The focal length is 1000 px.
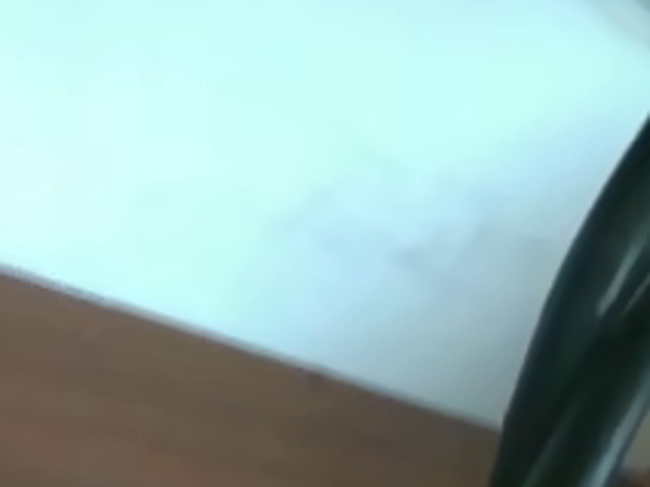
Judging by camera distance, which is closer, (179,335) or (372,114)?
(372,114)

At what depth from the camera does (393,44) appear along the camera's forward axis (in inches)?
24.30

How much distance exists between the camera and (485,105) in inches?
26.00

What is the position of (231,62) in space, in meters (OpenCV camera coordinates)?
(-0.051, -0.105, 0.607)

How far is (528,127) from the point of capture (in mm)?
679

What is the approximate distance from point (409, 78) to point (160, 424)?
27.4 cm

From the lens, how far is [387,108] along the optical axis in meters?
0.649

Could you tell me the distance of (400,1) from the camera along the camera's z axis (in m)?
0.599

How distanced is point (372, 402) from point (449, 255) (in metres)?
0.153

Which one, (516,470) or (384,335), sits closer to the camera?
(516,470)

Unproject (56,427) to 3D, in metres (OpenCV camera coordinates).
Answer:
(-0.154, 0.109, 0.613)

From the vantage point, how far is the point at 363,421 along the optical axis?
0.803 metres

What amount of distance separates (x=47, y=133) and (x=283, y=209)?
0.156m

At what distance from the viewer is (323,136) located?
2.149 feet

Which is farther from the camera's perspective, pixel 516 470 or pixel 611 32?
pixel 611 32

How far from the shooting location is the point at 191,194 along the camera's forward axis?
0.668m

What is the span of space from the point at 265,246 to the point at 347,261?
2.49 inches

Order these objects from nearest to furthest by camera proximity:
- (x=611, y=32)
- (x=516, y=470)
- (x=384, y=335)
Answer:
(x=516, y=470), (x=611, y=32), (x=384, y=335)

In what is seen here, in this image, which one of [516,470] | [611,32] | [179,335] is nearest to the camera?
[516,470]

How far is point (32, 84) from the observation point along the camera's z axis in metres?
0.596

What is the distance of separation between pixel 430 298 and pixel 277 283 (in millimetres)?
125

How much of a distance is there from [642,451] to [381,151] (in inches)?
21.20

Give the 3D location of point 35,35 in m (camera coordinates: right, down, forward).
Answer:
(-0.151, -0.111, 0.576)
